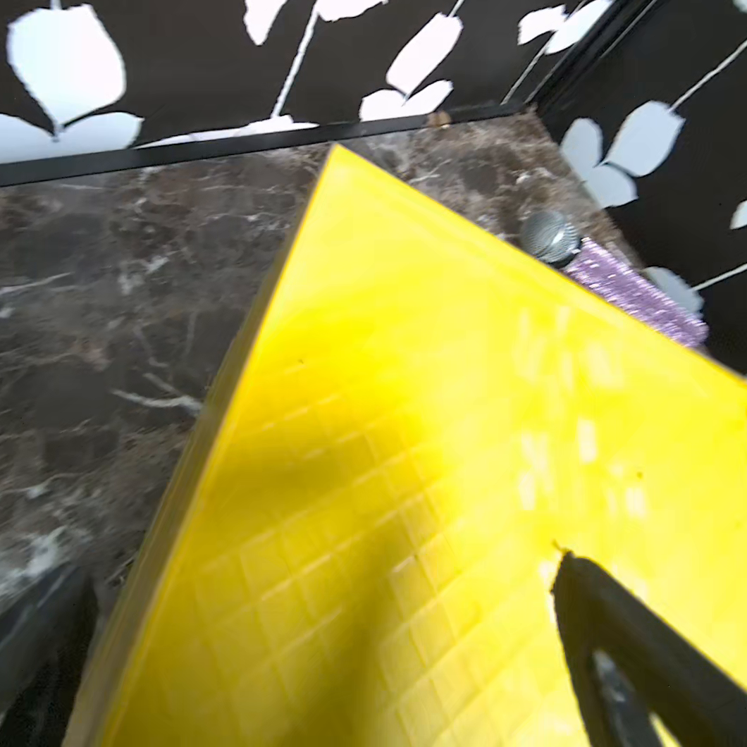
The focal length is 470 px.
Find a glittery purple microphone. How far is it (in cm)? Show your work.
Pixel: (552, 240)
Endpoints: (526, 221), (705, 336)
Size in the image = sqrt((705 - 526)^2 + (336 - 221)^2) = 213 px
Physical size: about 25.2 cm
Distance = focal length * physical size / size in the image = 470 * 25.2 / 213 = 55.6 cm
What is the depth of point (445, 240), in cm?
17.5
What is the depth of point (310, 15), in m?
0.408
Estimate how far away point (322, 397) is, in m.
0.133
